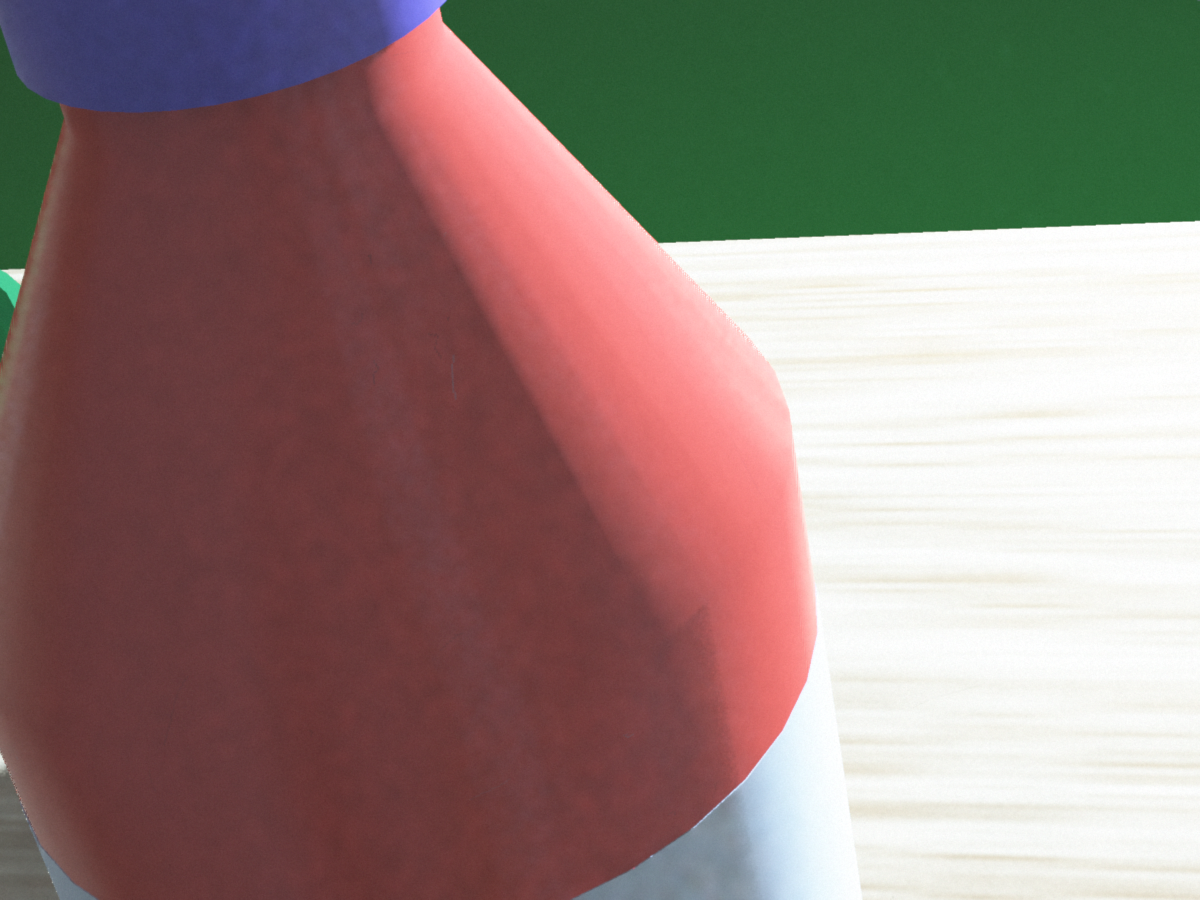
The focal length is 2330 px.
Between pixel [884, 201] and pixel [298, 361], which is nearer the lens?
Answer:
pixel [298, 361]
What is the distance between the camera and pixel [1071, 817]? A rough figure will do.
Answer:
around 30 centimetres
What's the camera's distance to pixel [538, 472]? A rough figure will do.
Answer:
around 15 centimetres
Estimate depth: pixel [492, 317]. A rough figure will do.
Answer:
around 15 centimetres
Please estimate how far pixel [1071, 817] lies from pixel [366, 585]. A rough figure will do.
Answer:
around 17 centimetres
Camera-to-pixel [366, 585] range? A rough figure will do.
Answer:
around 15 centimetres
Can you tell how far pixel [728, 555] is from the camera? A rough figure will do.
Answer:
around 16 centimetres
